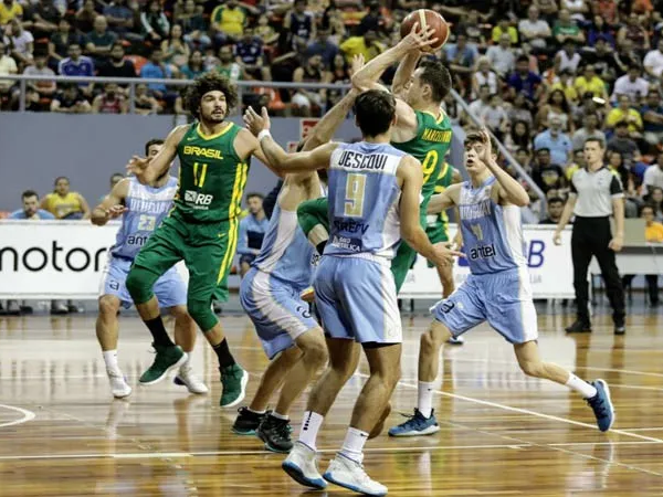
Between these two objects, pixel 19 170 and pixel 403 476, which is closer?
pixel 403 476

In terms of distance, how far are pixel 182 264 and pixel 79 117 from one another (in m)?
9.47

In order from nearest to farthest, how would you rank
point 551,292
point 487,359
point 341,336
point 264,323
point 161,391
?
1. point 341,336
2. point 264,323
3. point 161,391
4. point 487,359
5. point 551,292

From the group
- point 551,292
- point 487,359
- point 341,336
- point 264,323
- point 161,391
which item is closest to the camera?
point 341,336

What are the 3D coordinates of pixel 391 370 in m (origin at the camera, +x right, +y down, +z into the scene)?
(0.29, 0.59, 6.94)

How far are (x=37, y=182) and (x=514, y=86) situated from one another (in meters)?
8.09

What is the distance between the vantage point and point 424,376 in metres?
8.94

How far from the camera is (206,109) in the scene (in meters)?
9.44

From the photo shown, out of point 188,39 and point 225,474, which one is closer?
point 225,474

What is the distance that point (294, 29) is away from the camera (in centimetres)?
2361

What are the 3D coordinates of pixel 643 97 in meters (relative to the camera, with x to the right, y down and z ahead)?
(5.39, -2.60, 24.87)

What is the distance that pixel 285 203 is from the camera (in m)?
8.42

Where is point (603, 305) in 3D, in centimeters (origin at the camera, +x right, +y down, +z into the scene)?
(425, 89, 2247)

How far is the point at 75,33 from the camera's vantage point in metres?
22.2

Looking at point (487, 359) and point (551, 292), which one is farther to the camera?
point (551, 292)

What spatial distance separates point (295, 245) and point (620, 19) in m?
20.3

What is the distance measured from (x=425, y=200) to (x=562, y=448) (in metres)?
1.81

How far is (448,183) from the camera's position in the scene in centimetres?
1622

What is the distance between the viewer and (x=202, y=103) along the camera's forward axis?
9444 millimetres

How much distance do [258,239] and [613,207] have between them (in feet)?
16.5

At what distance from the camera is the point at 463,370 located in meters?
12.9

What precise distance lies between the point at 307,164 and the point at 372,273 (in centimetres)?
67

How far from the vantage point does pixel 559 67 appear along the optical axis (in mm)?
25267
